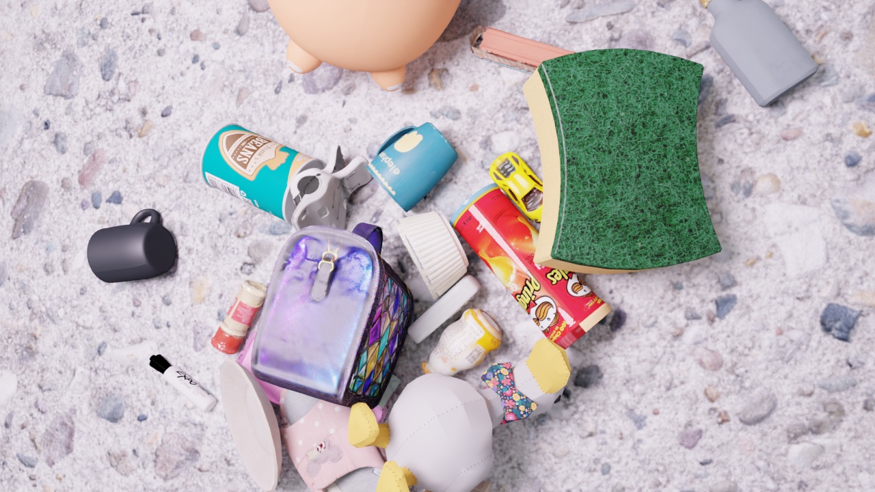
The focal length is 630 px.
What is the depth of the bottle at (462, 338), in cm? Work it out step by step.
Edges: (425, 373), (489, 315)
True size parallel to the image plane: about 11.2 cm
Size in the image = sqrt((489 - 425)^2 + (373 - 315)^2) = 86 px
Depth = focal length * true size / size in the image = 630 * 11.2 / 86 = 82.0 cm
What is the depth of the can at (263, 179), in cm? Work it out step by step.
Edges: (201, 161), (295, 204)
True size parallel to the image plane: about 14.4 cm
Size in the image = sqrt((295 - 201)^2 + (204 - 161)^2) = 103 px
Depth = focal length * true size / size in the image = 630 * 14.4 / 103 = 88.1 cm
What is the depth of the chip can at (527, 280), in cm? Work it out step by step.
Edges: (466, 201), (588, 331)
True size parallel to the image plane: about 22.3 cm
Size in the image = sqrt((588 - 466)^2 + (331 - 201)^2) = 178 px
Depth = focal length * true size / size in the image = 630 * 22.3 / 178 = 78.9 cm
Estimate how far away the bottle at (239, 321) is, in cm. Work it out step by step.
Edges: (257, 282), (221, 352)
True size parallel to the image plane: about 11.5 cm
Size in the image = sqrt((257 - 221)^2 + (352 - 282)^2) = 79 px
Depth = focal length * true size / size in the image = 630 * 11.5 / 79 = 91.7 cm
